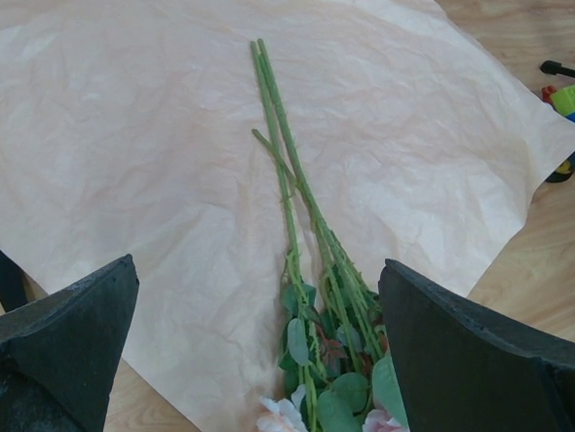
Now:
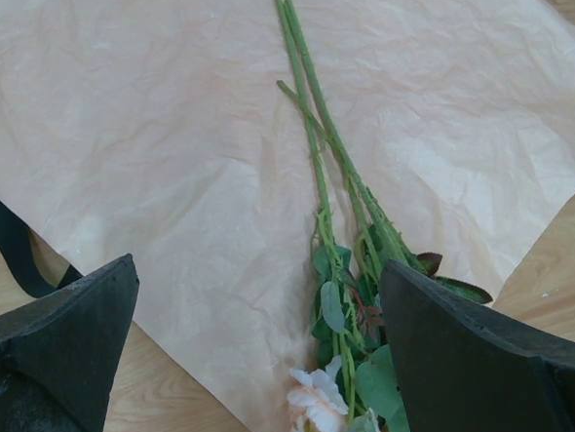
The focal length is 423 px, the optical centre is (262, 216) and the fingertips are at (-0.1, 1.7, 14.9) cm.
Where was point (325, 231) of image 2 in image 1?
[294, 271]
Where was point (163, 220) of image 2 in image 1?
[147, 262]
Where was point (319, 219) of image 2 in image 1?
[288, 260]
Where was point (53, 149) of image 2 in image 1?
[45, 196]
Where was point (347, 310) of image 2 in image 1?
[311, 343]
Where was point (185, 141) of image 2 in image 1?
[168, 188]
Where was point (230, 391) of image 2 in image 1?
[206, 417]
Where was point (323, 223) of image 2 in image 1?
[291, 263]
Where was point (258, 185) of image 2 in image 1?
[234, 228]
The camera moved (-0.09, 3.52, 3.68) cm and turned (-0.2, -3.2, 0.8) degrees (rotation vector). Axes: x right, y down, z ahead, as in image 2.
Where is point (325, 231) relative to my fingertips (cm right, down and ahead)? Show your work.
In image 1: (294, 271)
Lens distortion: small
Corrected for the turn = (294, 271) rotated by (0.2, 3.2, -0.8) degrees = (319, 269)
Shift in y = 269 - 231 = 38 px
Pixels from centre = 269 - 216 = 53 px
Depth = (focal length * move down - pixels from centre * move ahead) / shift = (423 * 3.52 - 53 * 3.68) / 38 = (1488.96 - 195.04) / 38 = 1293.92 / 38 = 34.1 cm
Right of the camera = (x - centre x) * depth / focal length = (325 - 262) * 34.1 / 423 = 5.1 cm
Down from the camera = (y - centre y) * depth / focal length = (231 - 216) * 34.1 / 423 = 1.2 cm
Offset = (right, down, depth) - fingertips = (5.1, 1.2, 34.1) - (-0.1, 1.7, 14.9) = (5.2, -0.5, 19.2) cm
Between the fingers? no
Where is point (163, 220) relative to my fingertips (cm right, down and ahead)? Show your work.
In image 1: (147, 262)
Lens distortion: small
Corrected for the turn = (147, 262) rotated by (0.2, 3.2, -0.8) degrees = (173, 261)
Shift in y = 261 - 220 = 41 px
Pixels from centre = 261 - 216 = 45 px
Depth = (focal length * move down - pixels from centre * move ahead) / shift = (423 * 3.52 - 45 * 3.68) / 41 = (1488.96 - 165.6) / 41 = 1323.36 / 41 = 32.3 cm
Right of the camera = (x - centre x) * depth / focal length = (163 - 262) * 32.3 / 423 = -7.6 cm
Down from the camera = (y - centre y) * depth / focal length = (220 - 216) * 32.3 / 423 = 0.3 cm
Offset = (right, down, depth) - fingertips = (-7.6, 0.3, 32.3) - (-0.1, 1.7, 14.9) = (-7.5, -1.4, 17.4) cm
Between the fingers? no
